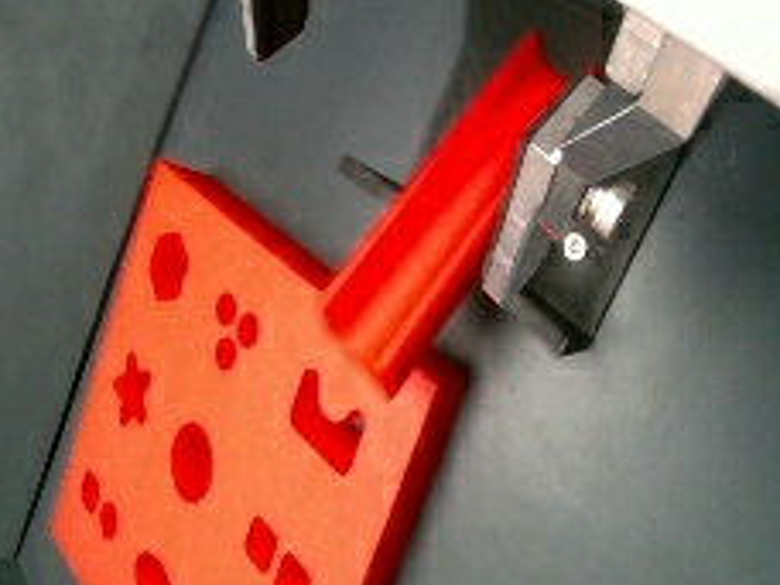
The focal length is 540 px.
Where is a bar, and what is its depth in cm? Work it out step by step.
Location: (439, 220)
Endpoints: (353, 349), (555, 73)
Apparent size = sqrt((555 - 353)^2 + (349 - 73)^2) = 342 px
Physical size: about 14.8 cm
Distance = focal length * physical size / apparent size = 540 * 14.8 / 342 = 23.4 cm
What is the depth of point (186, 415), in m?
0.335
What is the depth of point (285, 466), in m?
0.294
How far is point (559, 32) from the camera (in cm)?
25.7
